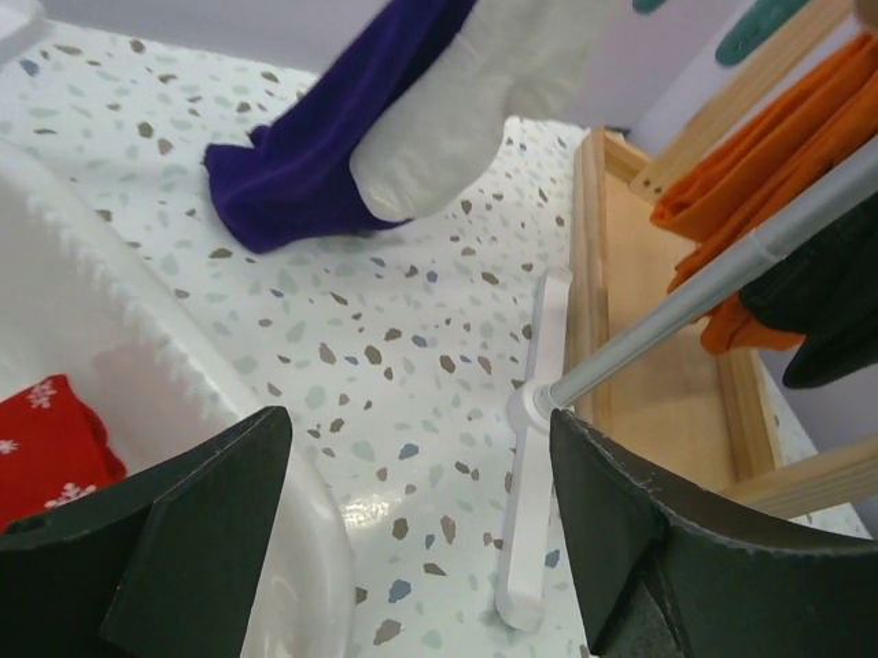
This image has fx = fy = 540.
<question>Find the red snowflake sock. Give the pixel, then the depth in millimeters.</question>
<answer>[48, 446], 284 millimetres</answer>
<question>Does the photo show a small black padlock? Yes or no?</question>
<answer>no</answer>
